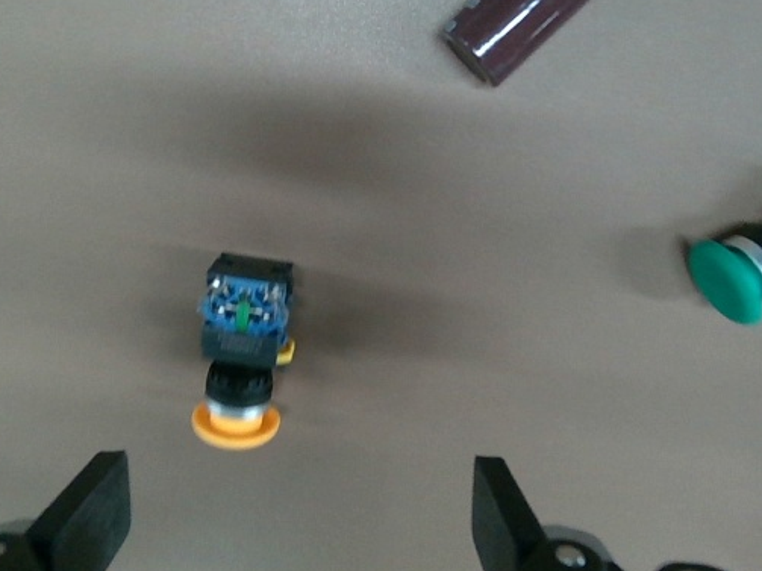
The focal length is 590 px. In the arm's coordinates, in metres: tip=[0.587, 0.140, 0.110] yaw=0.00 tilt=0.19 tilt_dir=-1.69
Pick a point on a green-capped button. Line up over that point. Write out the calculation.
Green-capped button: at (726, 276)
Spot straight below the gripper: (323, 314)
Offset right in the image ≈ 0.164 m
Offset up in the image ≈ 0.026 m
Image right, in the arm's axes = (cos(yaw), sin(yaw)) = (cos(0.00), sin(0.00)) = (1.000, 0.000)
Image up, in the arm's axes = (-sin(yaw), cos(yaw)) = (0.000, 1.000)
Move = offset right × image right + offset up × image up = 0.164 × (1.000, 0.000) + 0.026 × (0.000, 1.000) = (0.164, 0.026) m
New position = tip + move = (0.587, 0.140) + (0.164, 0.026) = (0.751, 0.166) m
Length of the move = √(0.164² + 0.026²) = 0.166 m
Already lined up (within 0.02 m)? 0.166 ≥ 0.02, so no
